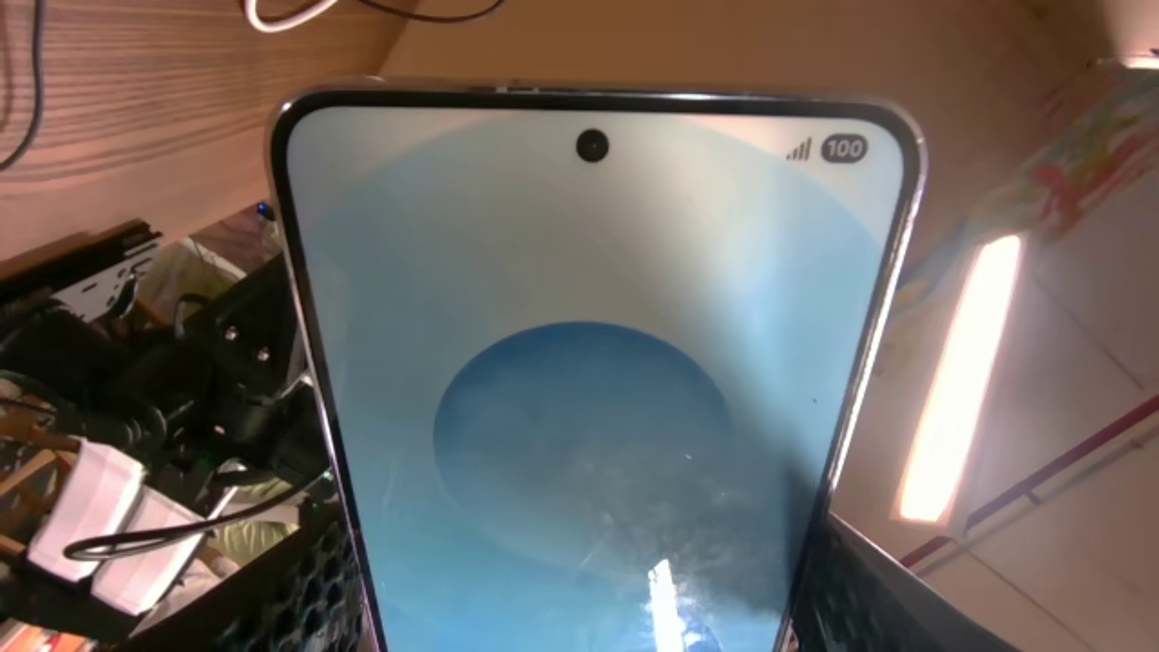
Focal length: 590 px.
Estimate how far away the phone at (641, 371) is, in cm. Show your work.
Real span ≈ 6.9 cm
Endpoints: (311, 368), (865, 374)
Apparent span = √((865 - 311)² + (374 - 368)²) = 554 px
Distance = focal length × real span / apparent span = 590 × 6.9 / 554 = 7.3 cm
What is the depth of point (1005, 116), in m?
0.77
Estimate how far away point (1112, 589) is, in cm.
211.8
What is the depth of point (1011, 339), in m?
1.84
